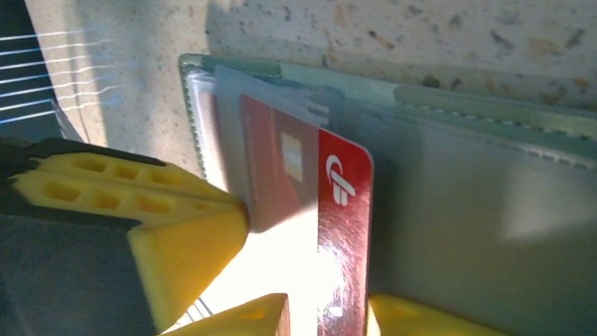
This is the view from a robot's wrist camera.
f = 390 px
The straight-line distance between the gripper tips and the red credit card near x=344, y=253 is 0.016 m.
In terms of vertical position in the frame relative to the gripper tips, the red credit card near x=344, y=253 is further up.
